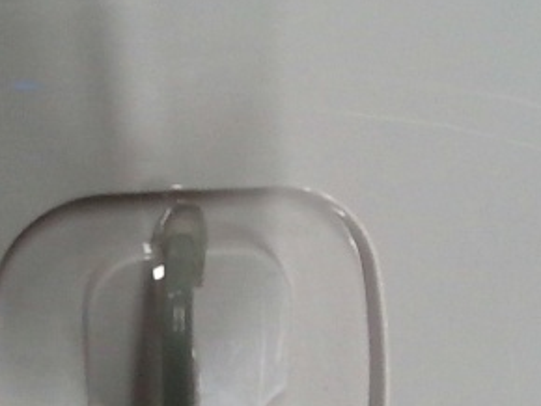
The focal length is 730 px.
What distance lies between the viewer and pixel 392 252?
0.614 feet

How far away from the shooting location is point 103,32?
0.15 meters

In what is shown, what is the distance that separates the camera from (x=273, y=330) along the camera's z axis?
7.13 inches

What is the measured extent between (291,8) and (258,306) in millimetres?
71

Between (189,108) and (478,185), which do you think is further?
(478,185)

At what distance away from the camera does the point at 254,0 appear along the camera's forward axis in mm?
162

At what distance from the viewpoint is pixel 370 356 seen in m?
0.19

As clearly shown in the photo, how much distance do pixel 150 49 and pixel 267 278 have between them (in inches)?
2.42

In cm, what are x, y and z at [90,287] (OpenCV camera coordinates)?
(-4.2, 2.0, 16.5)

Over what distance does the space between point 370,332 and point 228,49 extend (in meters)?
0.08

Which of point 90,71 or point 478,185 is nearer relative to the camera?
point 90,71

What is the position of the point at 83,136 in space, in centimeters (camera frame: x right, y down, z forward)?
(-4.1, -1.5, 15.8)

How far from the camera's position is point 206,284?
0.568 feet

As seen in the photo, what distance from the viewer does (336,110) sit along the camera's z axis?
17.4cm

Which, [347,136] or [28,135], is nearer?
[28,135]

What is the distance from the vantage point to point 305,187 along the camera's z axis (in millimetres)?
177
